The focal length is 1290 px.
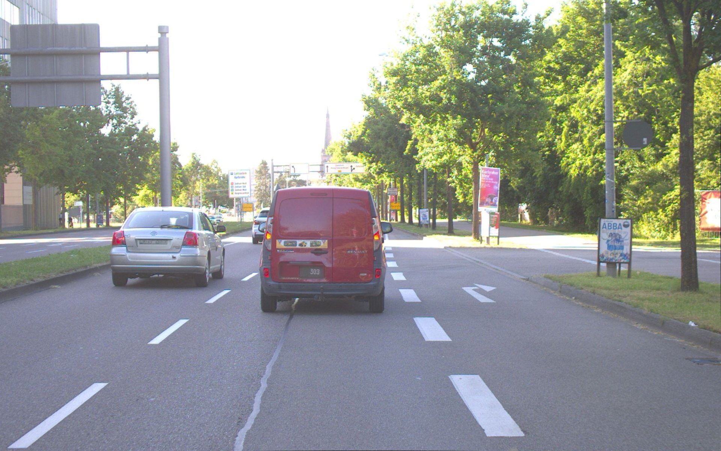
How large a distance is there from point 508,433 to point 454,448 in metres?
0.67

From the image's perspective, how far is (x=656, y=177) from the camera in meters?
56.0

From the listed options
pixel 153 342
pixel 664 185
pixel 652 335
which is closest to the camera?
pixel 153 342

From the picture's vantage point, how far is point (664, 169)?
186 feet

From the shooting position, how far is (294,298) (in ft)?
55.8

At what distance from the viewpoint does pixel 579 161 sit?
202 ft

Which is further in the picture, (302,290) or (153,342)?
(302,290)

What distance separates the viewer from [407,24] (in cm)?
4845

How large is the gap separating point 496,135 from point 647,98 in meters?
12.4

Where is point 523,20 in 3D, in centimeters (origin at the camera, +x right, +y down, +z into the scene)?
(627, -756, 4886)

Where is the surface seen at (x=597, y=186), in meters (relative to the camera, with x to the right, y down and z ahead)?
(11.28, -1.63, 60.75)

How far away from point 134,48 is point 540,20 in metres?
15.0

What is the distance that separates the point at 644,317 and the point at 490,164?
3348 centimetres

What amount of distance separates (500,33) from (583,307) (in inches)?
1175

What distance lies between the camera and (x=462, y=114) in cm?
4730

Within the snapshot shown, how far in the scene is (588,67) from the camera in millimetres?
64466

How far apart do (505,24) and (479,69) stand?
206 centimetres

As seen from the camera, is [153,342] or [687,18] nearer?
[153,342]

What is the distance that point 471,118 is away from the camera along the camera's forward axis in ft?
153

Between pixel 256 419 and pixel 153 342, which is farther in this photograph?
pixel 153 342

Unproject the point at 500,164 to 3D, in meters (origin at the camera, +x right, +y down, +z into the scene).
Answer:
(5.14, -2.04, 46.63)

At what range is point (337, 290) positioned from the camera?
55.7 ft

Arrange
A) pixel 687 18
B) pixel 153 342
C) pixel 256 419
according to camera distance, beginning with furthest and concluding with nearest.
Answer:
pixel 687 18 → pixel 153 342 → pixel 256 419
